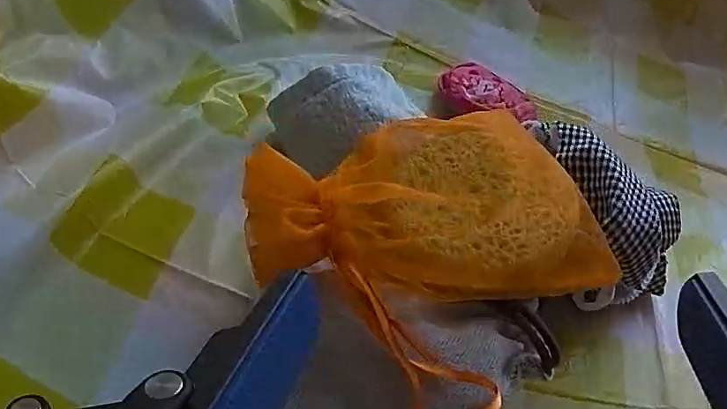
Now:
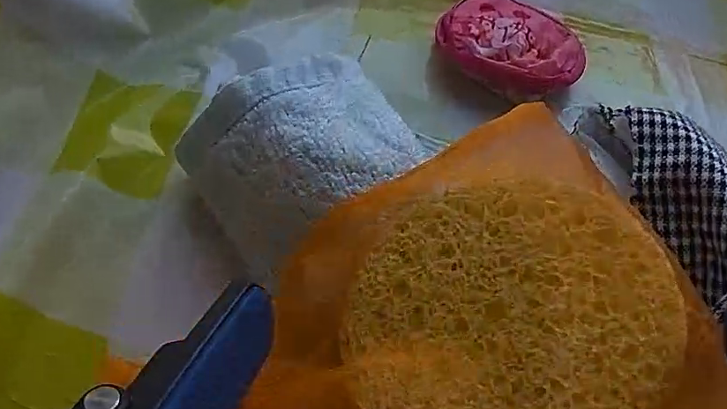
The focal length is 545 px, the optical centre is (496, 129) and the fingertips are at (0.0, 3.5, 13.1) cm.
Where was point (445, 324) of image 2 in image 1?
[445, 190]
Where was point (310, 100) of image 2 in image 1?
[369, 85]
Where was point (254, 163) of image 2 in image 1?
[332, 114]
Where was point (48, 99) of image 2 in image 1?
[167, 58]
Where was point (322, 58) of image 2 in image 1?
[374, 69]
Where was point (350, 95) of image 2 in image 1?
[392, 90]
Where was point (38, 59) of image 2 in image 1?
[165, 28]
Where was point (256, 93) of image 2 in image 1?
[337, 74]
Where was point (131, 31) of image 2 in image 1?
[229, 34]
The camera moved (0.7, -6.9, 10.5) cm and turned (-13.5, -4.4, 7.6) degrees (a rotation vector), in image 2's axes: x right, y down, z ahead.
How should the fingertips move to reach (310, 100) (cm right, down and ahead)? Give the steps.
In image 1: (369, 85)
Lens distortion: small
Without the rotation = (369, 85) rotated by (13.5, 4.4, -7.6) degrees = (394, -32)
Parallax in y = -32 - 100 = -132 px
Pixels from centre = -32 - 129 = -161 px
Depth = (focal length · move down - pixels from centre · move ahead) / parallax = (545 · (-6.9) - (-161) · 10.5) / (-132) = (-3760.5 - (-1690.5)) / (-132) = -2070 / (-132) = 15.7 cm
Right of the camera ≈ -5.6 cm
Down from the camera ≈ -0.8 cm
From the fingertips = (right, down, depth) - fingertips = (-5.6, -0.8, 15.7) - (0.0, 3.5, 13.1) = (-5.6, -4.3, 2.6) cm
Between the fingers? no
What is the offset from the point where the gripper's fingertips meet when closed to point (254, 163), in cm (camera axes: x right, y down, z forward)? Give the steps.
In image 1: (332, 114)
Lens distortion: large, but it mostly cancels out here
Without the rotation = (332, 114) rotated by (13.5, 4.4, -7.6) degrees = (363, 4)
Parallax in y = 4 - 163 = -159 px
Pixels from centre = 4 - 129 = -125 px
Depth = (focal length · move down - pixels from centre · move ahead) / parallax = (545 · (-6.9) - (-125) · 10.5) / (-159) = (-3760.5 - (-1312.5)) / (-159) = -2448 / (-159) = 15.4 cm
Right of the camera ≈ -7.4 cm
Down from the camera ≈ 1.0 cm
From the fingertips = (right, down, depth) - fingertips = (-7.4, 1.0, 15.4) - (0.0, 3.5, 13.1) = (-7.4, -2.5, 2.3) cm
Between the fingers? no
